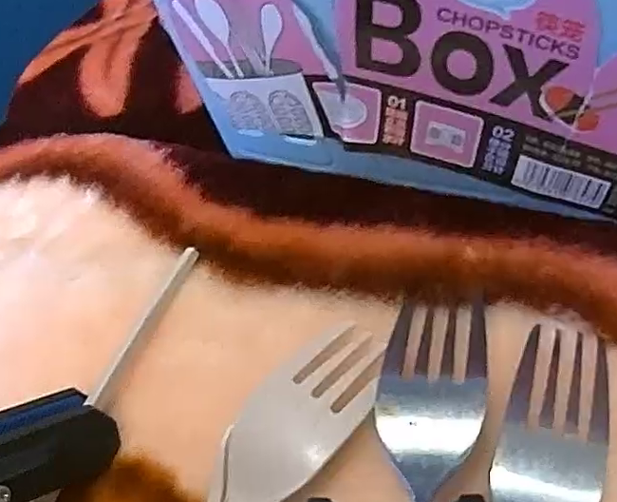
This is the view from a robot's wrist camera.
The beige plastic fork @ (294, 431) is how far from the camera?
=> 5.0 inches.
Find the distance between the box @ (484, 22) and the beige plastic fork @ (294, 431).
=> 4.0 inches.
Let me know the depth of the box @ (484, 22).
=> 4.8 inches.
Seen from the camera, which is farther off, the spot at pixel (466, 204) or the spot at pixel (63, 66)?
=> The spot at pixel (63, 66).
Using depth, how far is the spot at pixel (63, 66) from the spot at pixel (588, 266)?
=> 12.4 inches.
What depth does the camera see the spot at pixel (330, 38) at?
=> 5.7 inches.
Which is at a greater distance from the camera, the spot at pixel (588, 266) or the spot at pixel (410, 181)?
=> The spot at pixel (410, 181).
